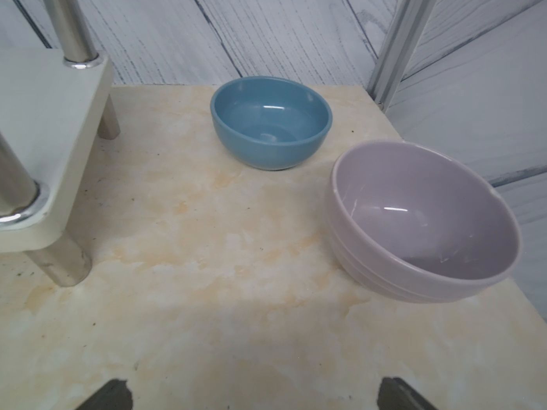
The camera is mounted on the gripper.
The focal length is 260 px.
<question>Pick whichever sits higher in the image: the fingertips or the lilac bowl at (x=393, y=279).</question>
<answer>The lilac bowl at (x=393, y=279)</answer>
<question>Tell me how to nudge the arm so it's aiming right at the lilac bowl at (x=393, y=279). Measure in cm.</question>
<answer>Right by 7.2 centimetres, then up by 0.5 centimetres</answer>
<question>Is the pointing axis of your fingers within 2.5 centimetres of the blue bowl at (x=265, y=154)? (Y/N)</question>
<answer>N</answer>
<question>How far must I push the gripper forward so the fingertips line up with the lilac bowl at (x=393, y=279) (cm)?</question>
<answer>5.2 centimetres</answer>
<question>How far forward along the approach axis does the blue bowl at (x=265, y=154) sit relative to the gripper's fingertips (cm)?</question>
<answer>16.0 centimetres</answer>
